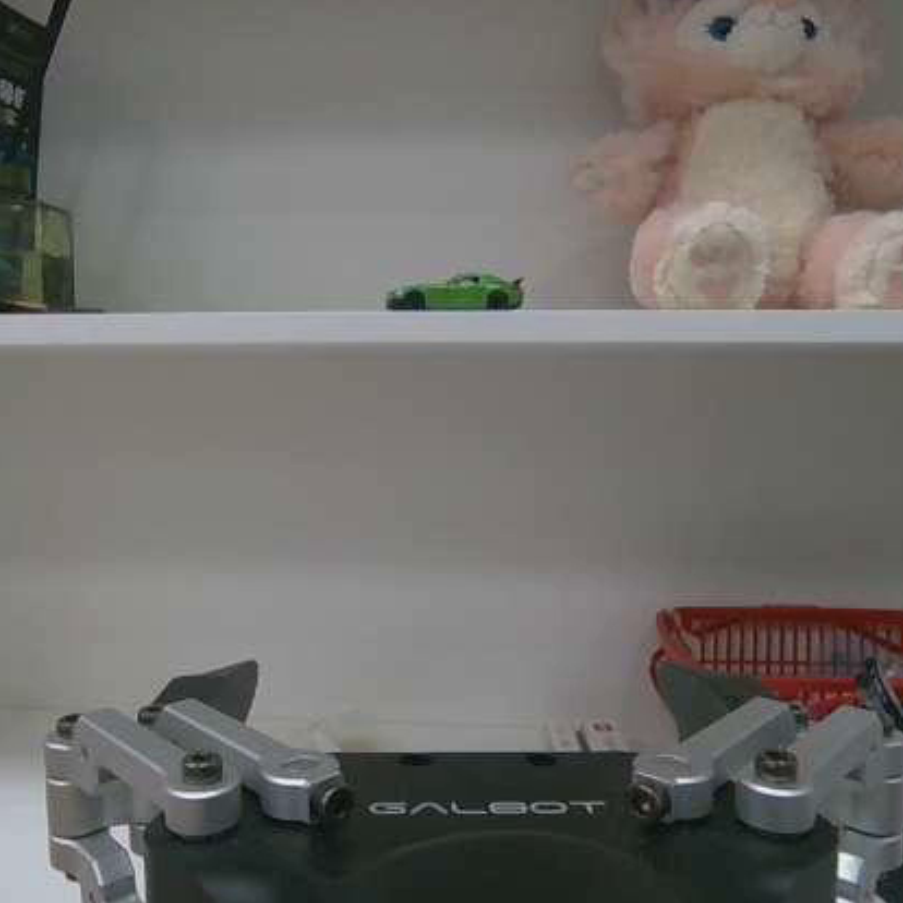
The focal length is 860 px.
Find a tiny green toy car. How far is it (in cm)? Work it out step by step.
Location: (456, 289)
Endpoints: (393, 292), (522, 292)
Size in the image = 522 - 393 = 129 px
Real size ≈ 7.6 cm
Depth = focal length * real size / size in the image = 860 * 7.6 / 129 = 50.7 cm
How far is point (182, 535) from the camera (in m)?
0.765
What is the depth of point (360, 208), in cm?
71.6
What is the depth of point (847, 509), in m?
0.717
